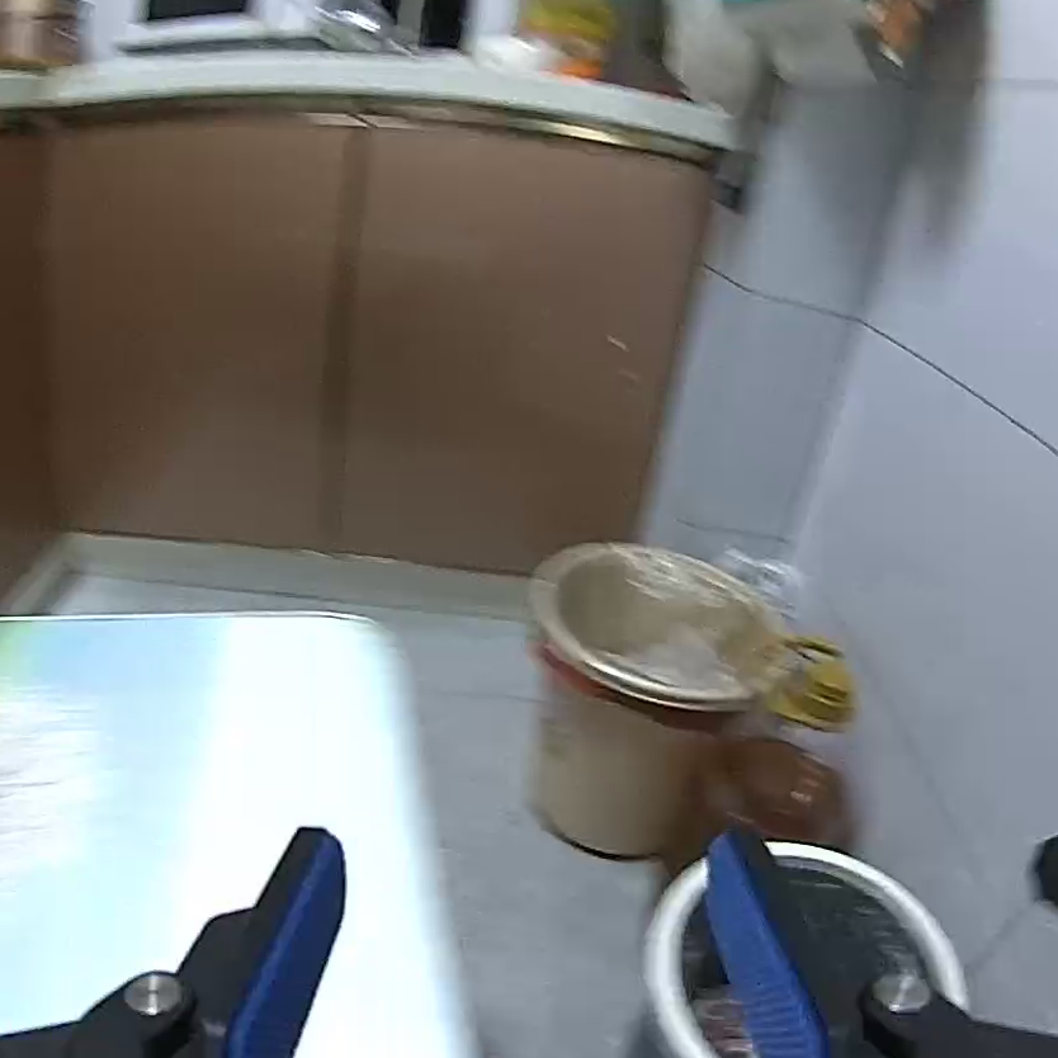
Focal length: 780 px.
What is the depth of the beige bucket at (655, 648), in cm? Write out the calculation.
Real size ≈ 34.6 cm
Edges: (657, 549), (657, 851)
Size in the image = 851 − 549 = 302 px
Distance from the camera = focal length × real size ÷ size in the image = 780 × 34.6 ÷ 302 = 89.4 cm
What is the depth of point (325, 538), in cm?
112.7
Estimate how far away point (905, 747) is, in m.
0.651
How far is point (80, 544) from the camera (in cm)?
110.5
